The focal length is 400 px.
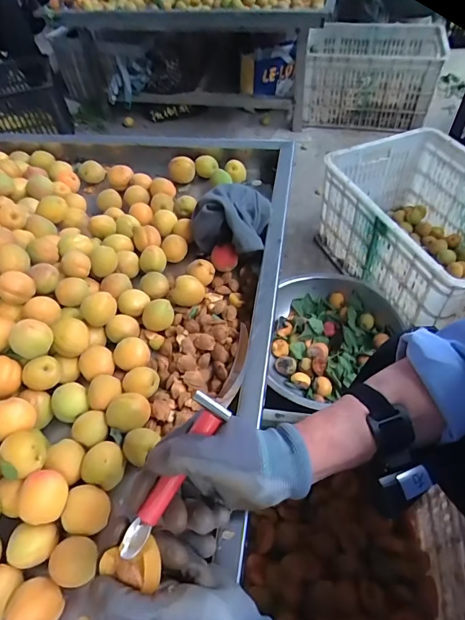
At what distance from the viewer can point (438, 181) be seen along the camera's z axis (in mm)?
1128

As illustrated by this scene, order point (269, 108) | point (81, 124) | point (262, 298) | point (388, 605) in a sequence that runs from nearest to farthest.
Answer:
point (262, 298), point (388, 605), point (269, 108), point (81, 124)

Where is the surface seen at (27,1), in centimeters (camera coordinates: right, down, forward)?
(-102.7, -154.4, 200.3)

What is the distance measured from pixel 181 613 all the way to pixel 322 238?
3.435ft

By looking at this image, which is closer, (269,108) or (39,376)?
(39,376)

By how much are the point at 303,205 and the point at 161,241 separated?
2.791 ft

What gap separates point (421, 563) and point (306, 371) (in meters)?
0.412

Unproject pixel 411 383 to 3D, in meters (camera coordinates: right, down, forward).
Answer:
(0.160, 0.066, 0.358)

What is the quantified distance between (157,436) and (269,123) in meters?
1.570

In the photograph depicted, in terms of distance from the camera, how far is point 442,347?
36.2cm

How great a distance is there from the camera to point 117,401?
460mm

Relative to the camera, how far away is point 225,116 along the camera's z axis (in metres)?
1.753

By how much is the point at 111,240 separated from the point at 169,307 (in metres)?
0.169

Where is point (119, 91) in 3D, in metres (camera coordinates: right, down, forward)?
(-0.505, -0.973, 1.783)

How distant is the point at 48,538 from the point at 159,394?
181 mm

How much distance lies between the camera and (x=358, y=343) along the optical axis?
3.134 feet

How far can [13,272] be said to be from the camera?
50.7 centimetres

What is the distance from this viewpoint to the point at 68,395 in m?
0.484

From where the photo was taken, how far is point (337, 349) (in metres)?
0.928

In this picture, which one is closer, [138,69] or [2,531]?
[2,531]

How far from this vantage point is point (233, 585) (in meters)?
0.311

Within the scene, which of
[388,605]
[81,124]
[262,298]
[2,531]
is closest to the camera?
[2,531]

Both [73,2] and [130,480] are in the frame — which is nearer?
[130,480]
